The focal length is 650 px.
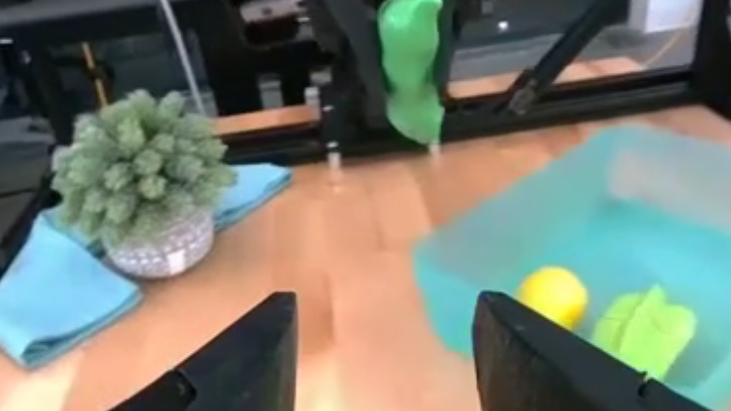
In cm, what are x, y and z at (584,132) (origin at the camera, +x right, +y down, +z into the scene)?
(23.0, -7.8, 69.5)

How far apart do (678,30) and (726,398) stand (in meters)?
3.219

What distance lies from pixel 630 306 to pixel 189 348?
0.970 ft

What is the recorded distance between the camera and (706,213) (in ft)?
1.715

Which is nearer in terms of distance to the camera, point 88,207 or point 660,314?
point 660,314

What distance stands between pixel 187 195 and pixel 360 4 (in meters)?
0.230

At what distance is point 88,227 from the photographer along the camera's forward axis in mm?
481

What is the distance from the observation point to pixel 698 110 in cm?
71.2

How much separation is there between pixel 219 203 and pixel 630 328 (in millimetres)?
389

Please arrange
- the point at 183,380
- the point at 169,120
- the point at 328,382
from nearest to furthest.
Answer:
the point at 183,380, the point at 328,382, the point at 169,120

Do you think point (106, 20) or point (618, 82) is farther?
point (106, 20)

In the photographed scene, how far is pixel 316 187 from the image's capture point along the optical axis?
0.651m

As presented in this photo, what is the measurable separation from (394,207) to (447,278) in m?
0.210

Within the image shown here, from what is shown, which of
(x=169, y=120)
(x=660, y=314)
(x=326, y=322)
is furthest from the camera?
(x=169, y=120)

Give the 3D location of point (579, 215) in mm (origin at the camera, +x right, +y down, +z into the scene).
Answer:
(175, 8, 545)

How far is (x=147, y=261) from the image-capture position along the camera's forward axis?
1.684 feet

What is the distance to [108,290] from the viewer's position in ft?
1.673

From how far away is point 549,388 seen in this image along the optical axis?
0.255 ft

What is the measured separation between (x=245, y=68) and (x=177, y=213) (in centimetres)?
52.1

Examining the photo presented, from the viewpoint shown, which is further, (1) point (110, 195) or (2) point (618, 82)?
(2) point (618, 82)

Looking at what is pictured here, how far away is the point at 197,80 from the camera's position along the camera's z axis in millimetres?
987

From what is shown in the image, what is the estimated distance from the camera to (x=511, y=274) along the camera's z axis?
496 millimetres

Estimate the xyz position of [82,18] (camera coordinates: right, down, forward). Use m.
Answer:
(-0.422, -0.278, 0.928)
